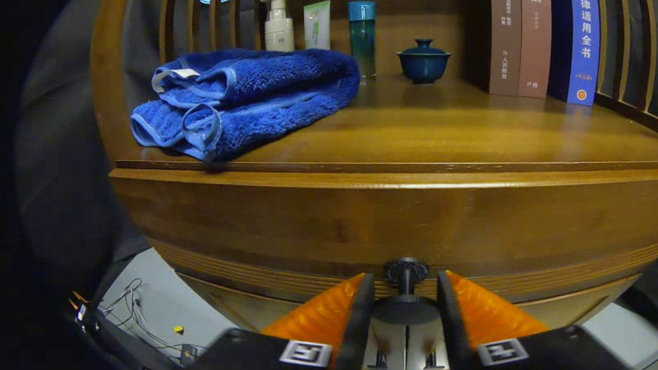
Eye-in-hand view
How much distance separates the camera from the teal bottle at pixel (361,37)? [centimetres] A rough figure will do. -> 32 centimetres or so.
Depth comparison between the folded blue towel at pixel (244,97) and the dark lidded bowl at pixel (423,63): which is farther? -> The dark lidded bowl lies farther out.
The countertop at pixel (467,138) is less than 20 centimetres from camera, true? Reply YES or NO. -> YES.
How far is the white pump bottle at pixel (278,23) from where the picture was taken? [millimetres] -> Roughly 326 millimetres.
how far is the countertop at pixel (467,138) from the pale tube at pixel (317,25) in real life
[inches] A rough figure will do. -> ~12 inches
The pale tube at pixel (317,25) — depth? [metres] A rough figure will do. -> Around 0.32 metres.
